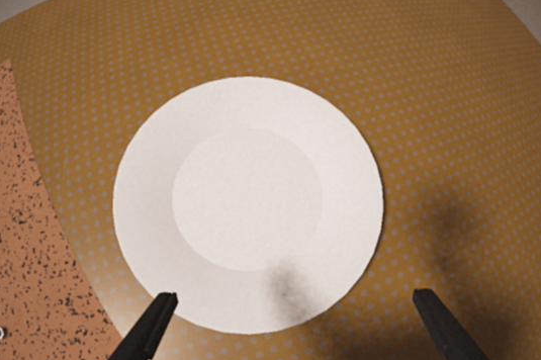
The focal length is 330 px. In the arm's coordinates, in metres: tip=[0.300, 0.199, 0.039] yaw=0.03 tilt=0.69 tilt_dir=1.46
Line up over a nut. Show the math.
Nut: at (2, 331)
Where the gripper would land if lowered vertically: (279, 303)
Offset right in the image ≈ -0.225 m
Offset up in the image ≈ -0.049 m
Image right, in the arm's axes = (cos(yaw), sin(yaw)) = (cos(0.03), sin(0.03)) = (1.000, 0.030)
Image up, in the arm's axes = (-sin(yaw), cos(yaw)) = (-0.030, 1.000)
Move = offset right × image right + offset up × image up = -0.225 × (1.000, 0.030) + (-0.049) × (-0.030, 1.000) = (-0.224, -0.056) m
Goal = tip + move = (0.300, 0.199) + (-0.224, -0.056) = (0.076, 0.143) m
Length of the move = √((-0.224)² + (-0.056)²) = 0.231 m
Already lined up (within 0.02 m)? 0.231 ≥ 0.02, so no
